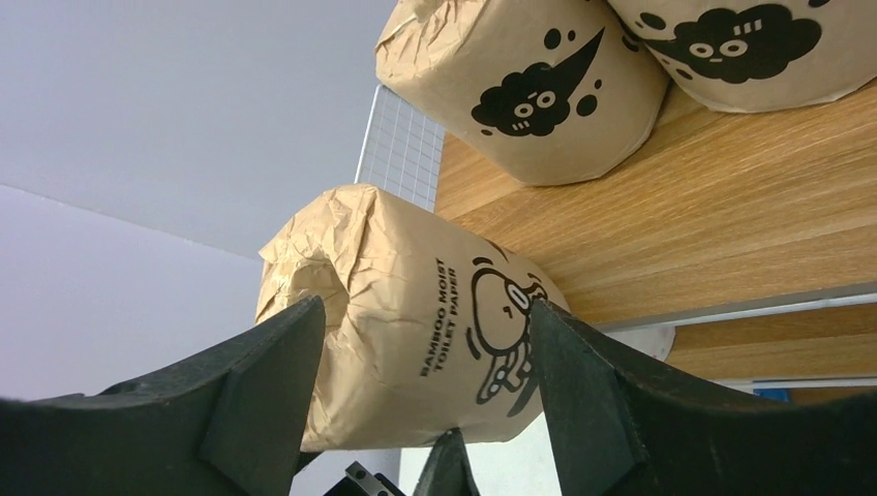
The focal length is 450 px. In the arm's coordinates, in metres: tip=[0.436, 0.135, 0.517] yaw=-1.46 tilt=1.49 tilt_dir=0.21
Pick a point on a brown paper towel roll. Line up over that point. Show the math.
Brown paper towel roll: at (527, 72)
Spot straight below the gripper: (426, 302)
Offset right in the picture ~ 0.042 m
Offset up in the picture ~ 0.092 m
Picture right, in the arm's axes = (cos(yaw), sin(yaw)) = (cos(-1.46), sin(-1.46)) = (0.111, -0.994)
Picture up, in the arm's axes = (-sin(yaw), cos(yaw)) = (0.994, 0.111)
Move = offset right * picture right + offset up * picture up = 0.042 * (0.111, -0.994) + 0.092 * (0.994, 0.111) = (0.096, -0.032) m
Goal = tip + move = (0.436, 0.135) + (0.096, -0.032) = (0.532, 0.103) m
Distance to move = sqrt(0.096**2 + (-0.032)**2) = 0.101 m
Lined up to begin with (within 0.02 m)? 0.101 >= 0.02, so no
